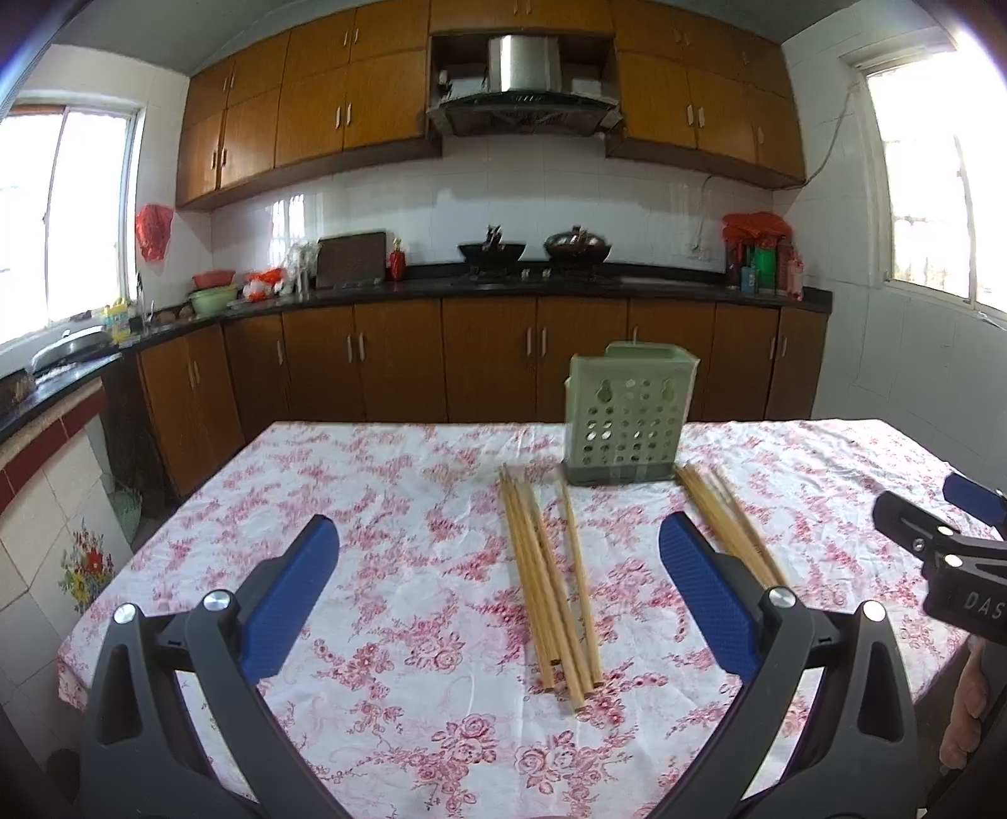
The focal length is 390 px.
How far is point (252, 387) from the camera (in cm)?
162.8
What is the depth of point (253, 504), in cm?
35.7
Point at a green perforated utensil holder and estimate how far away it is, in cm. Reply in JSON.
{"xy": [630, 416], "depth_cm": 37.9}
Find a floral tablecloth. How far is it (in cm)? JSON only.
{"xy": [378, 504], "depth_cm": 37.5}
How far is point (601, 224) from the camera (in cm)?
185.3
